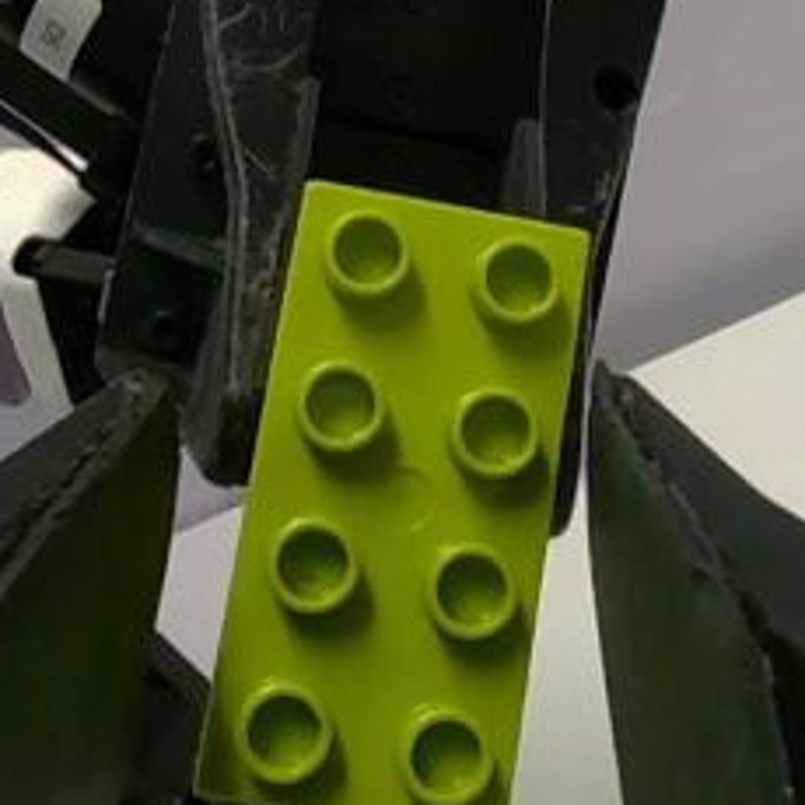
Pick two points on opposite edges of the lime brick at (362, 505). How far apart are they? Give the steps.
Actual size ≈ 3.1 cm
Edges: (250, 487), (548, 535)
Apparent size = sqrt((548 - 250)^2 + (535 - 487)^2) = 302 px
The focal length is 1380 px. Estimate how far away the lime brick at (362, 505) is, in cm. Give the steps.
Depth = focal length * actual size / apparent size = 1380 * 3.1 / 302 = 14.2 cm
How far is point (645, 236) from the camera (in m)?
0.831
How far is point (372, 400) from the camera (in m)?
0.145
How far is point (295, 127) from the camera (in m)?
0.200
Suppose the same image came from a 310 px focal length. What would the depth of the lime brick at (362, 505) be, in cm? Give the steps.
Depth = focal length * actual size / apparent size = 310 * 3.1 / 302 = 3.2 cm
